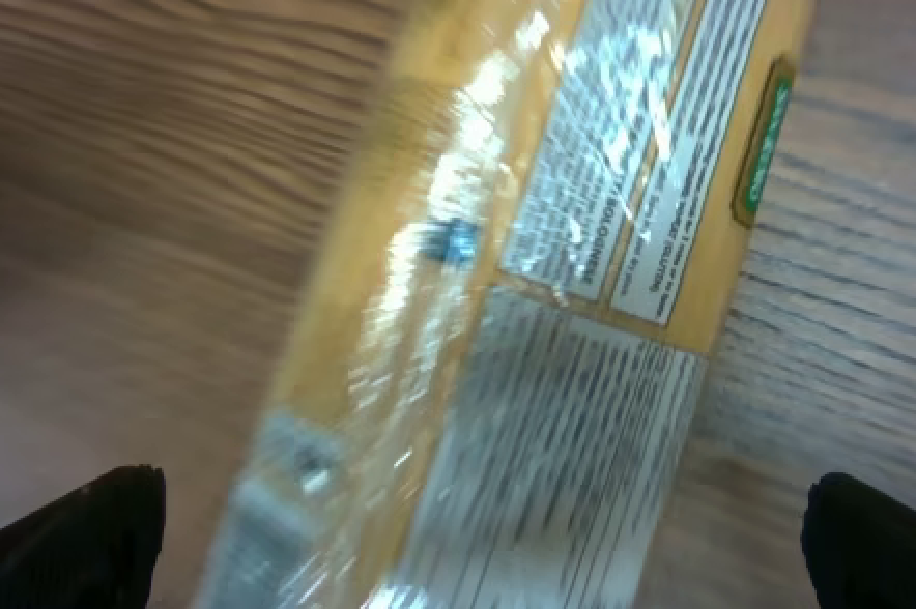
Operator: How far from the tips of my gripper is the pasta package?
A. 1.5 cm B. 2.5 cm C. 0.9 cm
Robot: B
